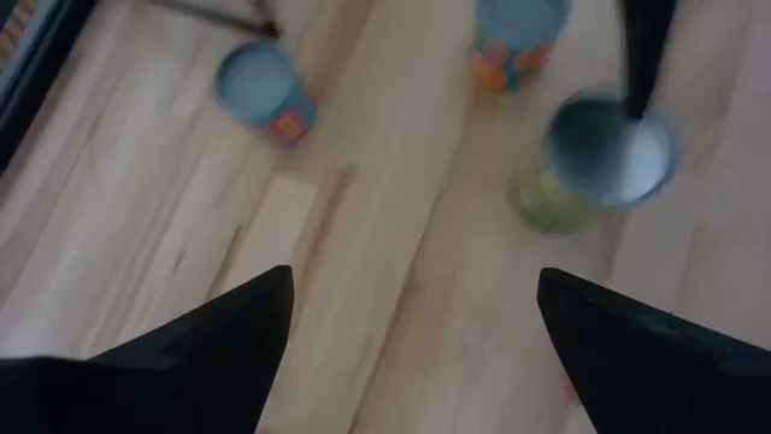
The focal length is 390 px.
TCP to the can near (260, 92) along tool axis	20.7 cm
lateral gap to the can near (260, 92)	10.5 cm to the left
